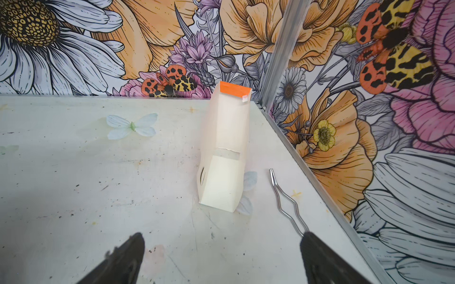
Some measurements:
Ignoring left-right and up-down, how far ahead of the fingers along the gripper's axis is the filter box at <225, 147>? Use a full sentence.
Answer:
Measured along the approach axis, the fingertips are short of the filter box at <225, 147> by 129 millimetres.
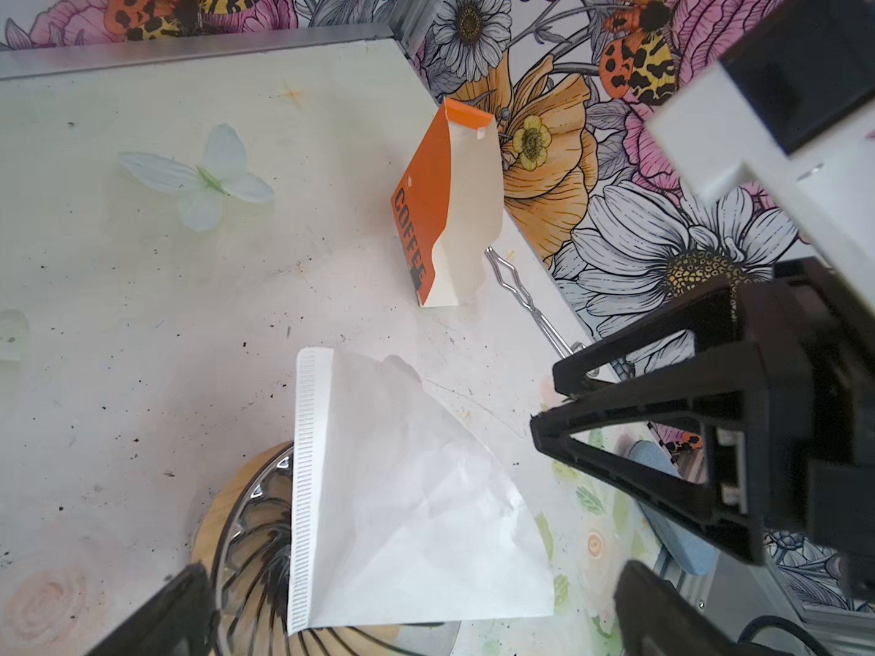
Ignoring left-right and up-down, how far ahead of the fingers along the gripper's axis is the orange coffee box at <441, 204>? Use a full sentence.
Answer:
Measured along the approach axis, the fingertips are short of the orange coffee box at <441, 204> by 327 millimetres.
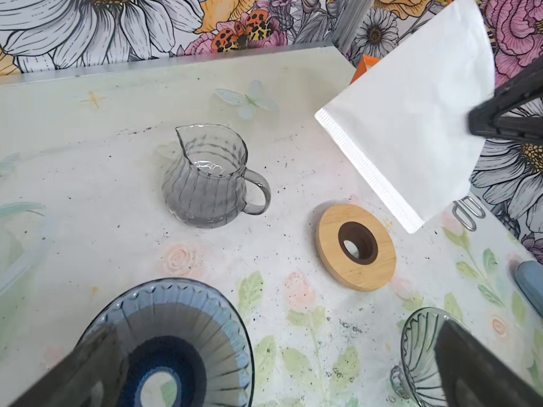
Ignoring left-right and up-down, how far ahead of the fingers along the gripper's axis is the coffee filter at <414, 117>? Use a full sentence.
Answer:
Measured along the approach axis, the fingertips are short of the coffee filter at <414, 117> by 139 millimetres.
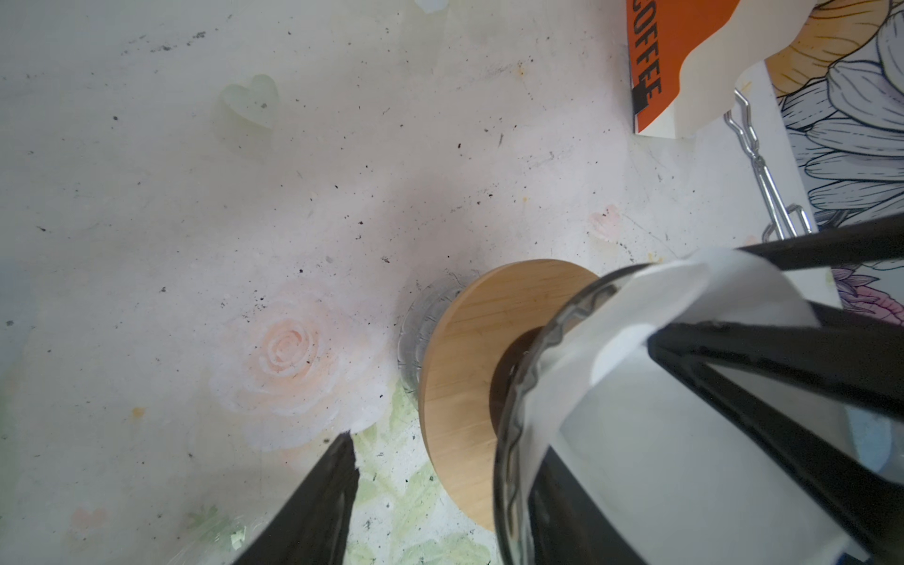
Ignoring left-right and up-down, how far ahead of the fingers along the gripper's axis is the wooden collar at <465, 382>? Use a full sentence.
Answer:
Measured along the approach axis, the fingertips are short of the wooden collar at <465, 382> by 41 millimetres.
